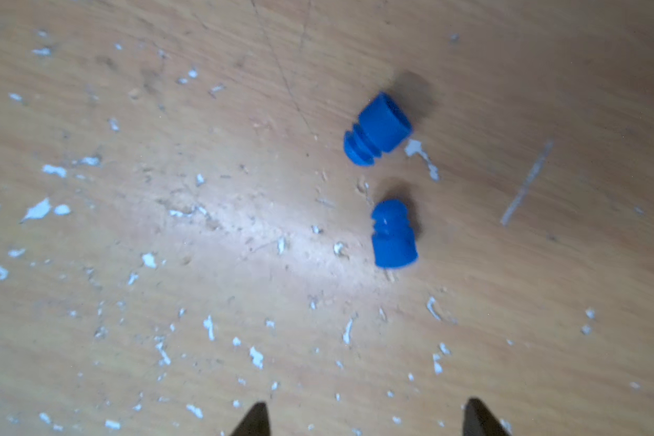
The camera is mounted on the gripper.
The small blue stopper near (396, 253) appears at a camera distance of 12cm.
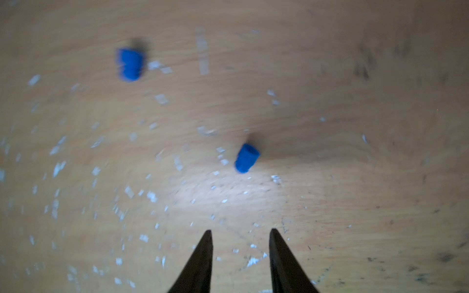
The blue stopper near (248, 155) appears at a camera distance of 13cm.
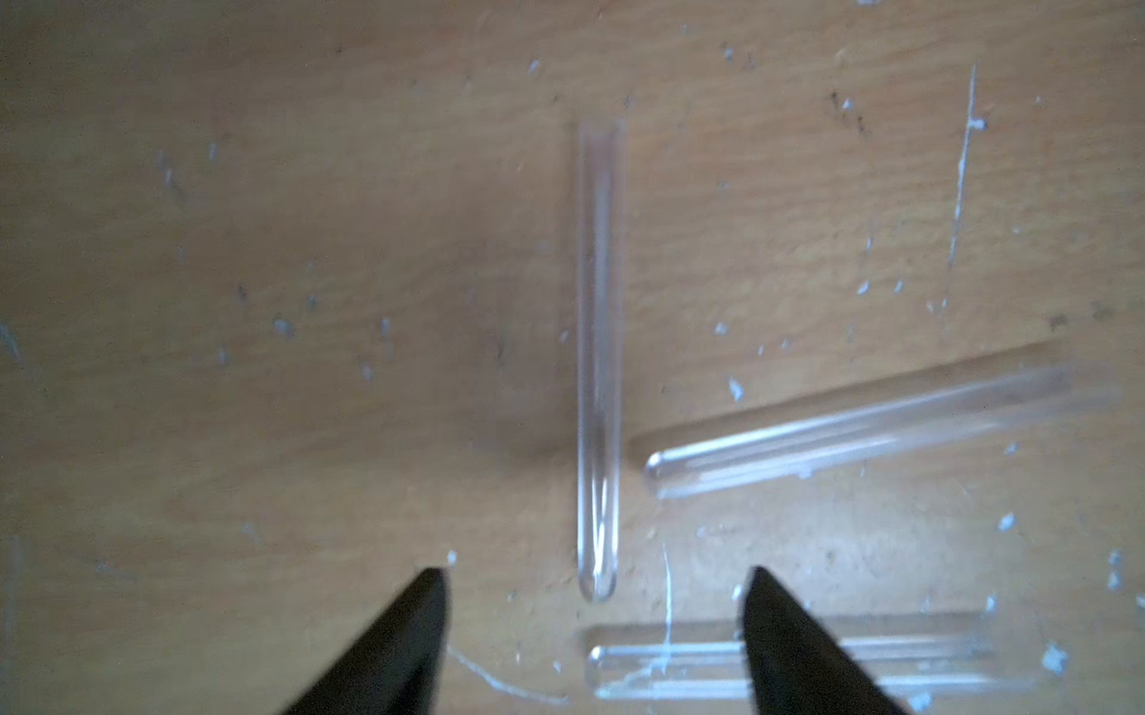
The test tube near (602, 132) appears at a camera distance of 14cm.
